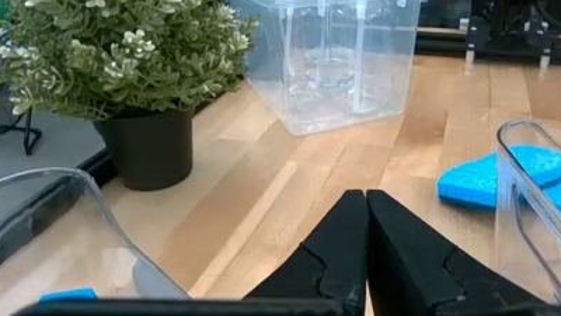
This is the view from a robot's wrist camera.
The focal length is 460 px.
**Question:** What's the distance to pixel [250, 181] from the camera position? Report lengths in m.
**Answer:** 0.422 metres

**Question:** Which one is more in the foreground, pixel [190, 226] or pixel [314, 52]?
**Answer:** pixel [190, 226]

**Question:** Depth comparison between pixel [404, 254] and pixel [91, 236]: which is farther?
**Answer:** pixel [91, 236]

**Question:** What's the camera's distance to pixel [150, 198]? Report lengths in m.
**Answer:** 0.409 metres

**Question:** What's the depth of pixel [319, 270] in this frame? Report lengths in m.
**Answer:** 0.067 metres

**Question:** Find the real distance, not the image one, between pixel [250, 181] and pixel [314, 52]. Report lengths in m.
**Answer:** 0.140 metres

